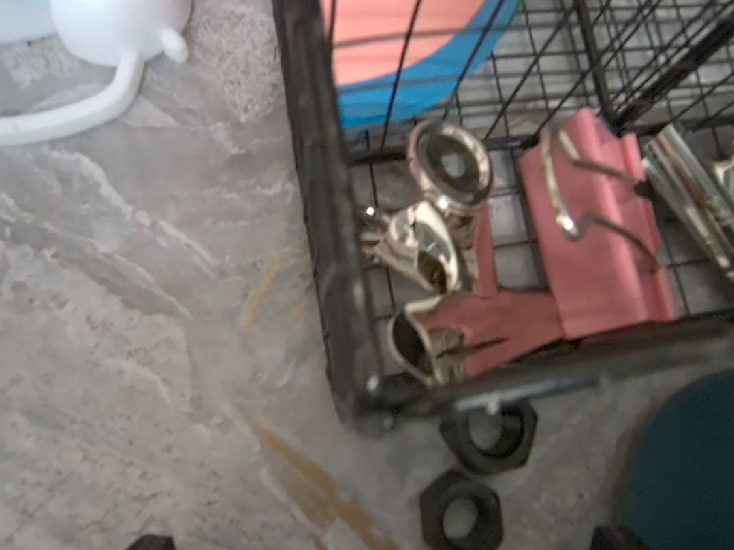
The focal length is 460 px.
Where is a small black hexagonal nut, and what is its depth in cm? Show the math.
Pixel: (465, 548)
Edges: (431, 548), (490, 489)
Size in the image = sqrt((490 - 431)^2 + (548 - 489)^2) = 83 px
Physical size ≈ 1.9 cm
Depth = focal length * physical size / size in the image = 460 * 1.9 / 83 = 10.5 cm
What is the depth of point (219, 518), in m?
0.11
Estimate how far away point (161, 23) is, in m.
0.12
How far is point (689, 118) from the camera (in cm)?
14.5
